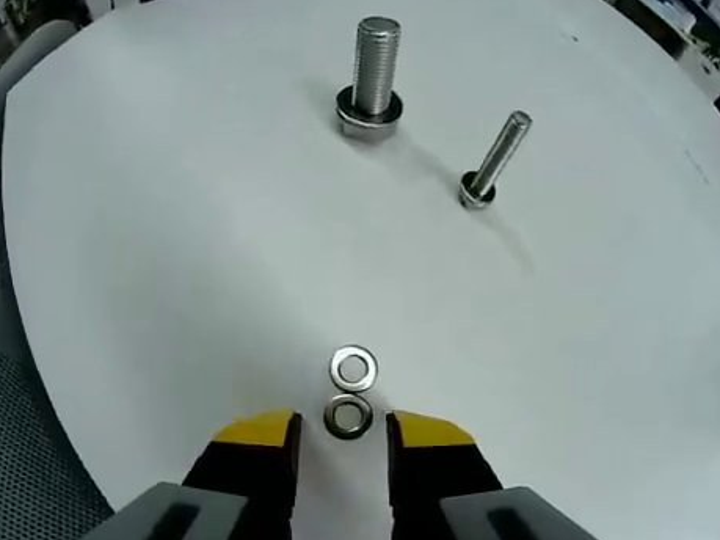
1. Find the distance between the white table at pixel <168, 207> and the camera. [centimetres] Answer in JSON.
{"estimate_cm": 15.0}
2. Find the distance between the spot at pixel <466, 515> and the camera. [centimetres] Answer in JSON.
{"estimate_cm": 5.2}
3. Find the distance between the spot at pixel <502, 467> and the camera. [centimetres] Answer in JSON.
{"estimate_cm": 12.0}
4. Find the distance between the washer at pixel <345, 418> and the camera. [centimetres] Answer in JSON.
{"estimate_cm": 12.4}
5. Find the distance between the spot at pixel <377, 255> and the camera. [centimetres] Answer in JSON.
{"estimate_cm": 15.0}
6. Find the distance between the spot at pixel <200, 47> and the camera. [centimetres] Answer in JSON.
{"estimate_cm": 20.5}
